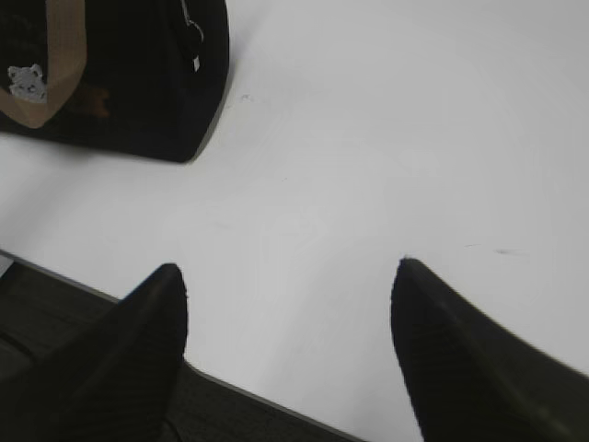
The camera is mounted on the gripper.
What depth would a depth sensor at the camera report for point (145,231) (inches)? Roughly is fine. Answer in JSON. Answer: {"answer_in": 15}
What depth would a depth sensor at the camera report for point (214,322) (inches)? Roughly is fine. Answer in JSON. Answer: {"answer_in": 14}
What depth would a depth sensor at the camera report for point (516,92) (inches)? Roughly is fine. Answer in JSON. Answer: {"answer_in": 20}
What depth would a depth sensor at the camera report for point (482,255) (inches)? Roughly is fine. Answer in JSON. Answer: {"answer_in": 15}
